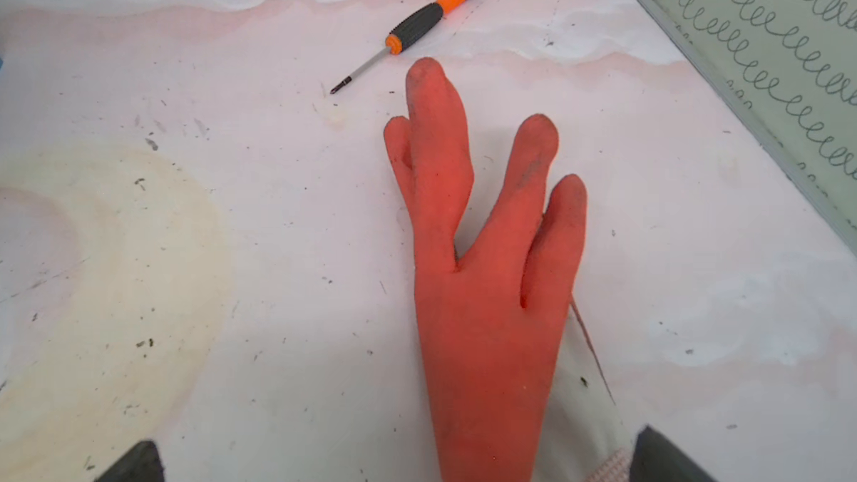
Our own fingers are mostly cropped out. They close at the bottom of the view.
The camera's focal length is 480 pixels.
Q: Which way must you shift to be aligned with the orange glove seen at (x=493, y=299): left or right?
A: right
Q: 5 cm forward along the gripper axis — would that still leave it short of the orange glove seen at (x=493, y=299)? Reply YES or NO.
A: YES
